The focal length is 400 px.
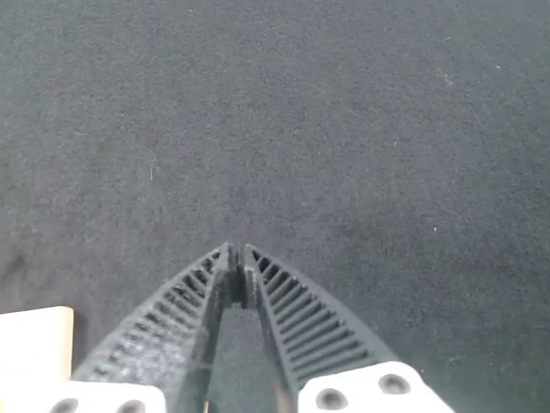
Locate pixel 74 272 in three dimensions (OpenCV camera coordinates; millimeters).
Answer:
(-95, 31, 192)

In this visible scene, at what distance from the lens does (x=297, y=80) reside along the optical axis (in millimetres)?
223

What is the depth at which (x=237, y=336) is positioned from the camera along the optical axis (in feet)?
0.577

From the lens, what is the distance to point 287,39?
0.235 metres

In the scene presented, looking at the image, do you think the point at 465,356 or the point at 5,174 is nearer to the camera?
the point at 465,356

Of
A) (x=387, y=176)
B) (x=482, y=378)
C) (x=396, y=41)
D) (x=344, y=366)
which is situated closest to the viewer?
(x=344, y=366)

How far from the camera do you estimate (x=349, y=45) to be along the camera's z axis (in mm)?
230

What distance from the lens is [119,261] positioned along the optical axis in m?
0.192

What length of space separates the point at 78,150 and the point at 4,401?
0.122 m

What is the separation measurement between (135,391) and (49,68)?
22.8 centimetres

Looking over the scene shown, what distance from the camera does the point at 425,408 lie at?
74 mm

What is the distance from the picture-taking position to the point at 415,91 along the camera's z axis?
0.215m

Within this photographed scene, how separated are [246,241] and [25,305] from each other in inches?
4.19

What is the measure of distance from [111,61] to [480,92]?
0.678 ft

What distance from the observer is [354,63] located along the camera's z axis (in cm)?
22.5

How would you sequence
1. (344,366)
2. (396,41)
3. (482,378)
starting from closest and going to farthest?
(344,366) < (482,378) < (396,41)

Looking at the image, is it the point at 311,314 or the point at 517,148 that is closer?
the point at 311,314

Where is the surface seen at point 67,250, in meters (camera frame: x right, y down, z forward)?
(-0.100, 0.021, 0.196)

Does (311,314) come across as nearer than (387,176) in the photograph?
Yes

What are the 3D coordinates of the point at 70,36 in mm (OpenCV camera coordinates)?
(-126, -105, 248)

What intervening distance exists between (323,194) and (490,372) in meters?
0.101

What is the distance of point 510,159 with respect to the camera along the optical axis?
19.8 centimetres

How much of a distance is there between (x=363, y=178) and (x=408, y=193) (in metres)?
0.022
